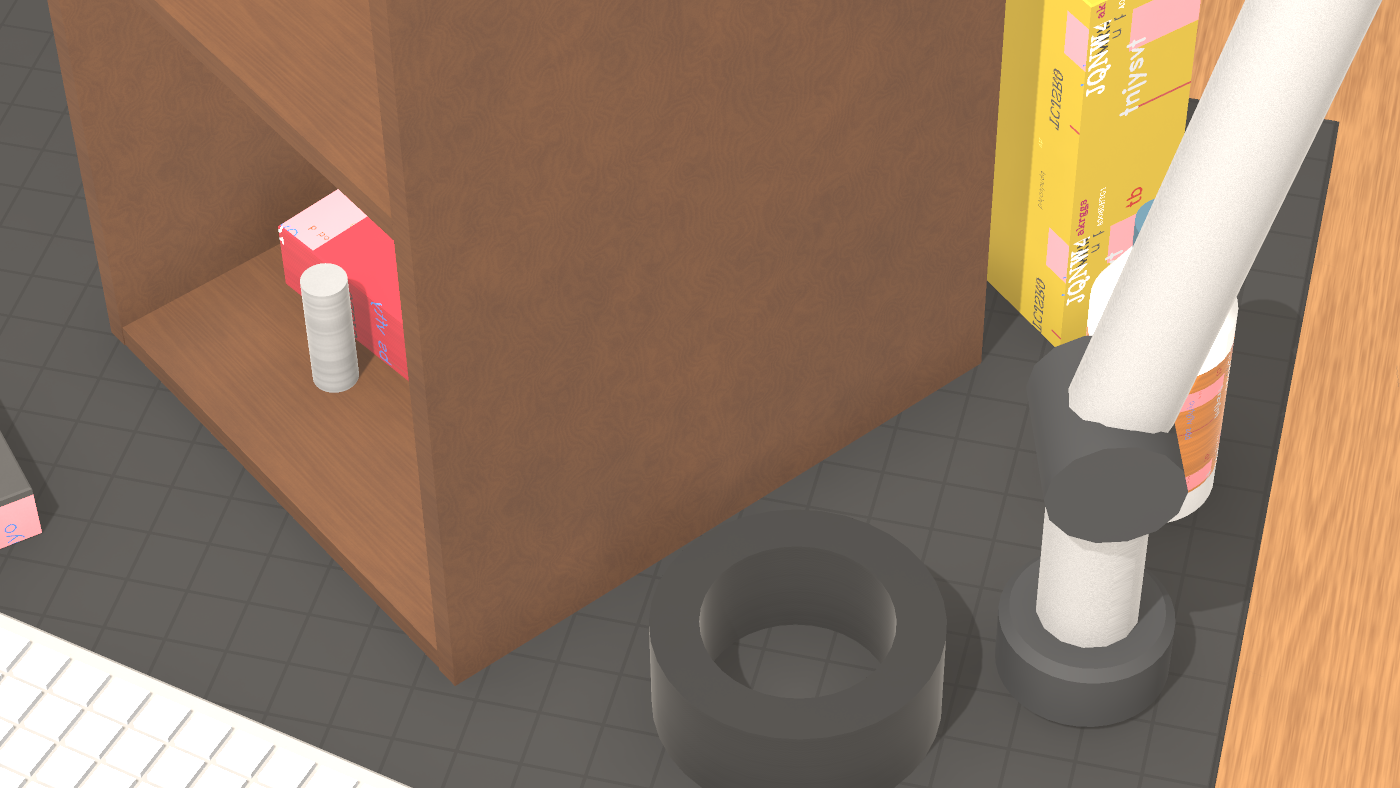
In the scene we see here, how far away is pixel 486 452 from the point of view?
4.237ft

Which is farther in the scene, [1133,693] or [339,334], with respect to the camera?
[339,334]

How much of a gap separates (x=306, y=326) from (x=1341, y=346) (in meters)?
1.181

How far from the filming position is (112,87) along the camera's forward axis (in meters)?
1.407

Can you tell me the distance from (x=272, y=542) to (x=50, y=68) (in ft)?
1.066

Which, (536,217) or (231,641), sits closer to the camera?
(536,217)

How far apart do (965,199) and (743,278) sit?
0.394 ft

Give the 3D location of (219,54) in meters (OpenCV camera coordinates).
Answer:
(-0.175, -0.124, 1.257)

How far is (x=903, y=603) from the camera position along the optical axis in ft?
4.374

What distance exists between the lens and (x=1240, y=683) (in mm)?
2241

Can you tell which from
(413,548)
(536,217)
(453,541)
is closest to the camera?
(536,217)

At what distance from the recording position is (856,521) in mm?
1362

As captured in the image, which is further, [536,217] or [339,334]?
[339,334]

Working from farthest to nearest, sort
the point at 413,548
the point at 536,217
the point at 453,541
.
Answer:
the point at 413,548 → the point at 453,541 → the point at 536,217

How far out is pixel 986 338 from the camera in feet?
4.916

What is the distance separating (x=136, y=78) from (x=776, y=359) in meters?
0.287

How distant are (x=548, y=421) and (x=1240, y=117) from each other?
0.305 m

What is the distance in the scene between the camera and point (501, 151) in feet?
3.920

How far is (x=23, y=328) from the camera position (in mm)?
1509

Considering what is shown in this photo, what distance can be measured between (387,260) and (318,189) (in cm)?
7.4

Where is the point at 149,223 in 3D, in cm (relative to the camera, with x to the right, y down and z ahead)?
(-23.4, -7.3, 146.7)

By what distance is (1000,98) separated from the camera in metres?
1.443

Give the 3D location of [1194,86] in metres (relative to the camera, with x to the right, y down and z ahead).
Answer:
(0.379, -0.236, 2.643)
